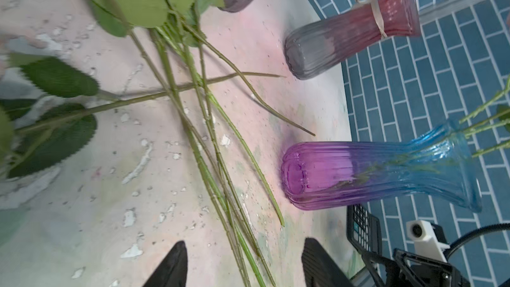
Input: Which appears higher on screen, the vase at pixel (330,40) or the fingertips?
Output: the vase at pixel (330,40)
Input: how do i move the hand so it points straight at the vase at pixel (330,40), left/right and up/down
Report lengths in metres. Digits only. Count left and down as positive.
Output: (-0.165, -0.043)
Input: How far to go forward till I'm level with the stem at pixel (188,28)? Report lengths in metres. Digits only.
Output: 0.172
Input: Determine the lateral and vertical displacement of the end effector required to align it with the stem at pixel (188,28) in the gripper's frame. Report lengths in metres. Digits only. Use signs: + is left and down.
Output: (0.054, -0.074)
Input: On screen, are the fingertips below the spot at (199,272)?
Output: no
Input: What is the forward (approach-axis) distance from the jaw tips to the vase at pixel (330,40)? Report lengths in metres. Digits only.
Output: 0.360
